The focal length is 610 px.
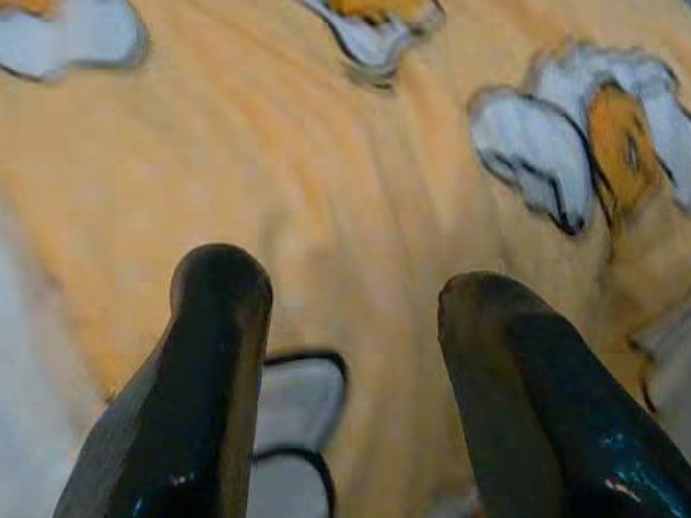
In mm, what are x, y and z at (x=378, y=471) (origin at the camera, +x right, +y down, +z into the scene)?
(16, 105, 302)

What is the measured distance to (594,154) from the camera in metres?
0.436

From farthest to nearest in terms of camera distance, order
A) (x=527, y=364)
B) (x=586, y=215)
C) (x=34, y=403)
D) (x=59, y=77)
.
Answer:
(x=586, y=215) > (x=59, y=77) > (x=34, y=403) > (x=527, y=364)

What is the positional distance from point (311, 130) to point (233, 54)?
0.097 m

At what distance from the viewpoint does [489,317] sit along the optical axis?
0.290 feet

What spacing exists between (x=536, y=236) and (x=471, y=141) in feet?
0.248

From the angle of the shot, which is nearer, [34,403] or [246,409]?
[246,409]

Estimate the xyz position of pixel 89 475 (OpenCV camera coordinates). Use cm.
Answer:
(-2.7, 2.3, 6.3)

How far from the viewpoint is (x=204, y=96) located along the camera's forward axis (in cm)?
32.5

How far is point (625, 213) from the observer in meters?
0.468

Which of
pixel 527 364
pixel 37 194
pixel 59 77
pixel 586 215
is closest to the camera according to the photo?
pixel 527 364

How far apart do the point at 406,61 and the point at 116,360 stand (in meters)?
0.293

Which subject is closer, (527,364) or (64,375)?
(527,364)

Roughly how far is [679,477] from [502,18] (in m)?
0.520

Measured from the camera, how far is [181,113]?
31.0cm

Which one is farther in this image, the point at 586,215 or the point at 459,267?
the point at 586,215

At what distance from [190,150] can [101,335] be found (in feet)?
0.354

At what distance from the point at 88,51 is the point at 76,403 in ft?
0.725

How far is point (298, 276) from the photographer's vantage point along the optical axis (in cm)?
26.7

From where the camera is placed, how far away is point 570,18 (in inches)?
21.35

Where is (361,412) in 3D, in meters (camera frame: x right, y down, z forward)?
(0.007, 0.070, 0.280)

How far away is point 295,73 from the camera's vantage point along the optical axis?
365mm

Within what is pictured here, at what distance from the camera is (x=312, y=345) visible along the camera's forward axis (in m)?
0.263
